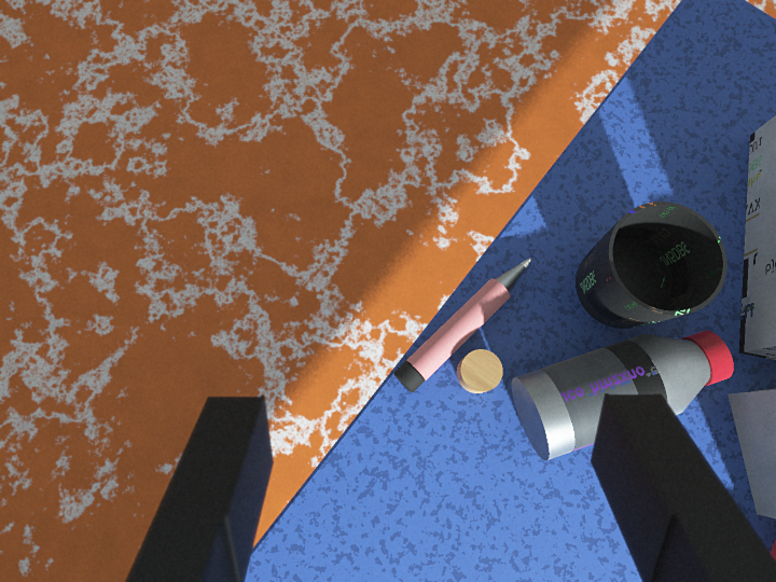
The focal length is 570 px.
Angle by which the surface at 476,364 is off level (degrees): 0
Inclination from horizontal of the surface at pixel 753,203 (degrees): 90
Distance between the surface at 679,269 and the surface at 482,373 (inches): 5
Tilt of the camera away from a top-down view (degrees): 13
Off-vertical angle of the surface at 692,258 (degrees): 3
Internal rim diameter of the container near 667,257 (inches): 2
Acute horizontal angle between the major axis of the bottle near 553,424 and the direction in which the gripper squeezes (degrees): 18
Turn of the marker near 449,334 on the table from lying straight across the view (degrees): 44
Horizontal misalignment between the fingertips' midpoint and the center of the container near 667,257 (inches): 7
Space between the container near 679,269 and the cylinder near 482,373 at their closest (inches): 3
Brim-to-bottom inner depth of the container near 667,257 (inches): 2
